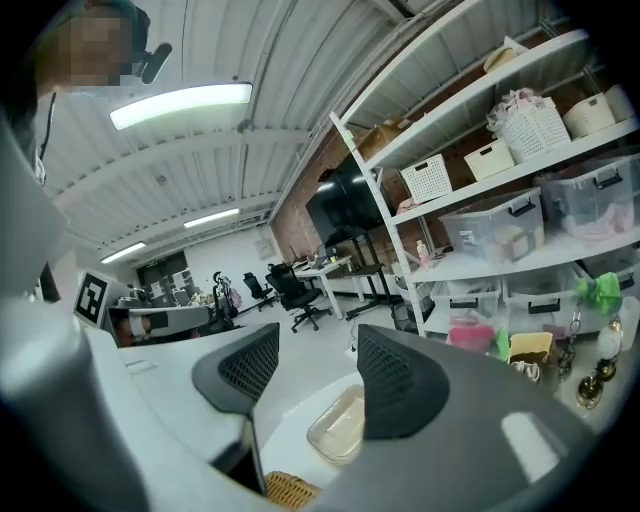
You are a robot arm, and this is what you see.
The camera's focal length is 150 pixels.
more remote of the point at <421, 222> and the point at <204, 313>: The point at <421, 222>
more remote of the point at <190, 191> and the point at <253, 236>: The point at <253, 236>
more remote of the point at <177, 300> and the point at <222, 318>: The point at <177, 300>
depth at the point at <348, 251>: 2.30 meters
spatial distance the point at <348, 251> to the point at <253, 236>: 3.69 meters
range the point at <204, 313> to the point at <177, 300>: 3.31 meters
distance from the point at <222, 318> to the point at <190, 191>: 2.30 meters
